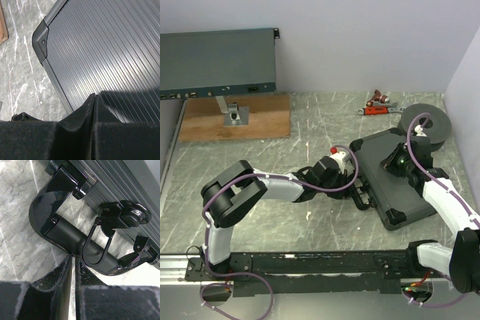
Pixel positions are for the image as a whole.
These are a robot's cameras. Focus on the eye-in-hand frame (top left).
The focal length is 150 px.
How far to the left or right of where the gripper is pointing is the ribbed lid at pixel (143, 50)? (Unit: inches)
right: 1.6 inches
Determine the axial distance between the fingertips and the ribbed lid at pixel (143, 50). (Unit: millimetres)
about 16 millimetres
